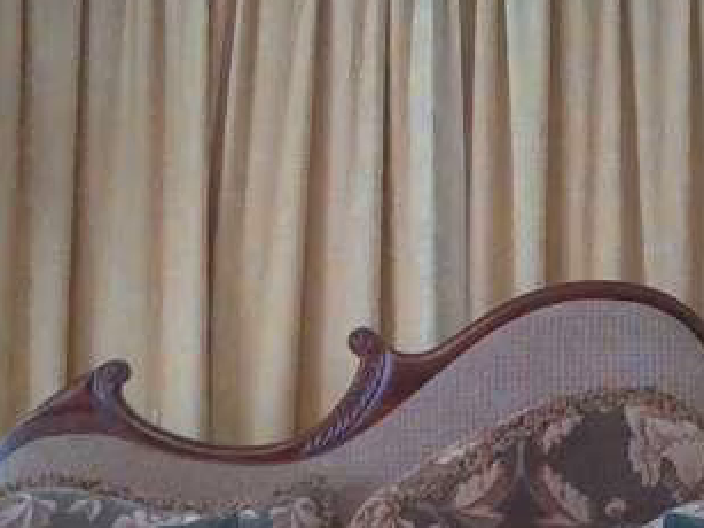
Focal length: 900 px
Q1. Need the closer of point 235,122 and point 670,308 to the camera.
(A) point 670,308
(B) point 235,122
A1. (A)

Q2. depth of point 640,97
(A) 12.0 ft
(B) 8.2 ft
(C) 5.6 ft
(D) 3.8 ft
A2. (B)

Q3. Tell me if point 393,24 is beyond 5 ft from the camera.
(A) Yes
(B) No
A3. (A)

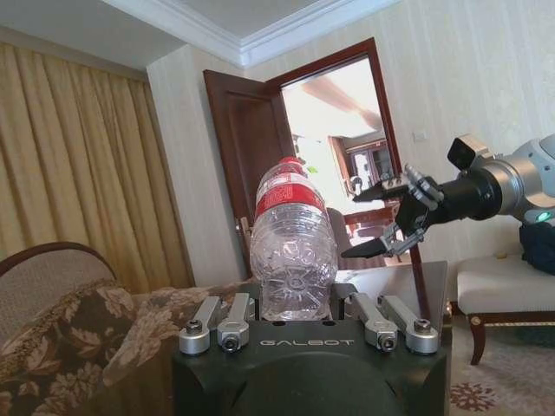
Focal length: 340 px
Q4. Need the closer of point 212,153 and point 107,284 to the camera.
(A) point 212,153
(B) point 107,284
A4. (B)

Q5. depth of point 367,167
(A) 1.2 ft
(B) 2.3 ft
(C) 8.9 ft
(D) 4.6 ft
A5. (C)

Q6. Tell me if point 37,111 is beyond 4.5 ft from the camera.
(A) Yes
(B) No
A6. (A)

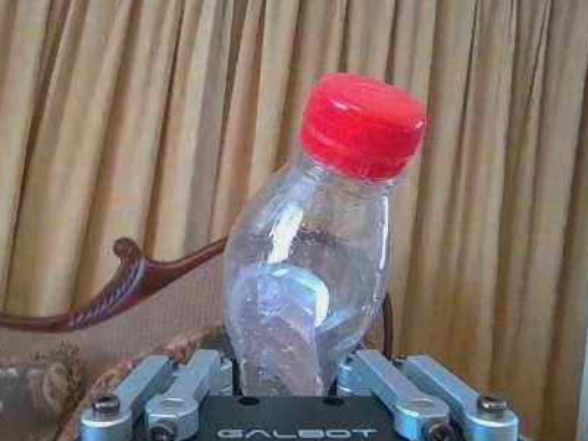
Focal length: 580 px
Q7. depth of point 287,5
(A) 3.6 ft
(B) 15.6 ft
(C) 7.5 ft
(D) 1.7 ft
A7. (C)

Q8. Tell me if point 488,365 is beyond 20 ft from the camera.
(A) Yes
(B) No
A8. (B)

